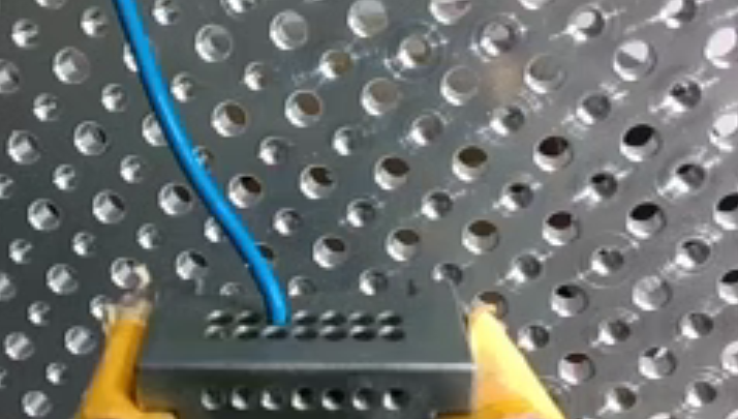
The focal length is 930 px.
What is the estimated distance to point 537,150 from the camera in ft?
0.784

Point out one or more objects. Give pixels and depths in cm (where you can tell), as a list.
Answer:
- blue cable [137, 51]
- table [634, 128]: 23.6 cm
- connector [305, 383]: 11.2 cm

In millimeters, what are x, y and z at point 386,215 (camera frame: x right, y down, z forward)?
(4, 2, 247)

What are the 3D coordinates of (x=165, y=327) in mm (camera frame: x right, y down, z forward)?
(-26, 15, 119)

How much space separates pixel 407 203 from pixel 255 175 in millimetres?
41

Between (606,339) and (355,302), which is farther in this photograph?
(606,339)

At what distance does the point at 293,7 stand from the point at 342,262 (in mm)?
69

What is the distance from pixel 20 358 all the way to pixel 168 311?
0.176 metres

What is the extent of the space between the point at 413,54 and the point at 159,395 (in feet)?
0.455

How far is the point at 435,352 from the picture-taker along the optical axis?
115 mm

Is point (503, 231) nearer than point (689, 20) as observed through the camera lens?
No

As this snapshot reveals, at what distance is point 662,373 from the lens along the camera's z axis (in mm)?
254

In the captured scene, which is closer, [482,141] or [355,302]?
[355,302]

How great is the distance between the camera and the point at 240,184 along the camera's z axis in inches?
9.92

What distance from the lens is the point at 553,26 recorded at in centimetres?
22.6

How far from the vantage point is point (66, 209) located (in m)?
0.256

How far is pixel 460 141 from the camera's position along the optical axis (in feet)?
0.779

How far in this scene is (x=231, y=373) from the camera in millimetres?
112
